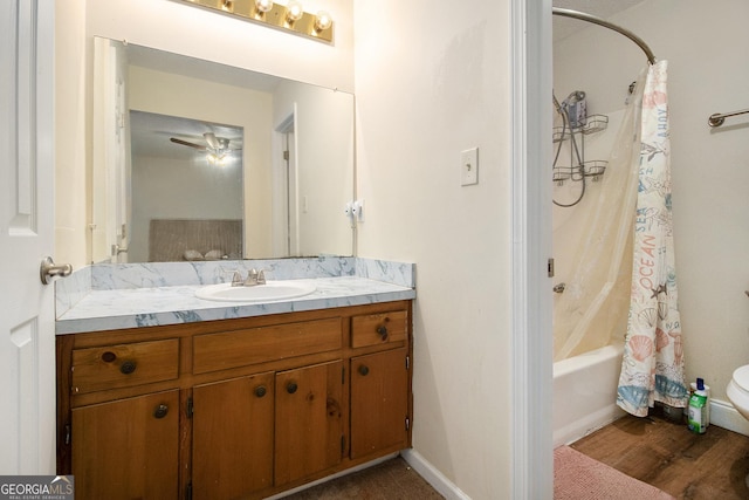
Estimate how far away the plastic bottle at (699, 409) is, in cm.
170.5
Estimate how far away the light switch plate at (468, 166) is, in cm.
120.2
